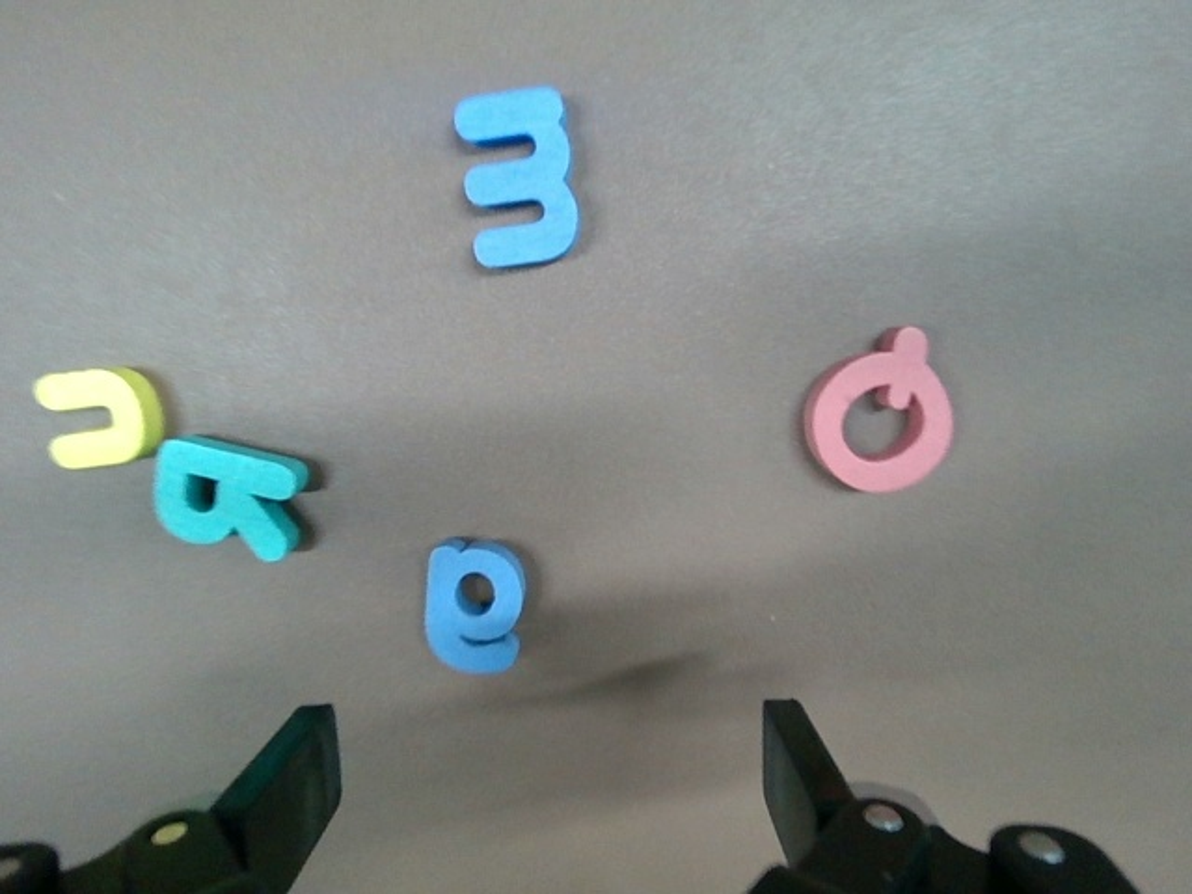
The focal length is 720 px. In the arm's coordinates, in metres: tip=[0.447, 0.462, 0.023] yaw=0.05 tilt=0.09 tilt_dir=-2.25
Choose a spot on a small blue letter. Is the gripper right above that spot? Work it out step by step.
Small blue letter: pixel (470, 634)
Where the gripper would land: (564, 655)
Error right in the picture ≈ -0.024 m
Error up in the picture ≈ 0.009 m
Picture right, in the arm's axes = (cos(yaw), sin(yaw)) = (cos(0.05), sin(0.05)) = (0.999, 0.050)
Picture up, in the arm's axes = (-sin(yaw), cos(yaw)) = (-0.050, 0.999)
Move = error right · picture right + error up · picture up = -0.024 · (0.999, 0.050) + 0.009 · (-0.050, 0.999) = (-0.024, 0.008) m
Target = tip + move = (0.447, 0.462) + (-0.024, 0.008) = (0.423, 0.470) m
Length of the move = √((-0.024)² + 0.008²) = 0.025 m
Lined up (within 0.02 m)? 0.025 ≥ 0.02, so no
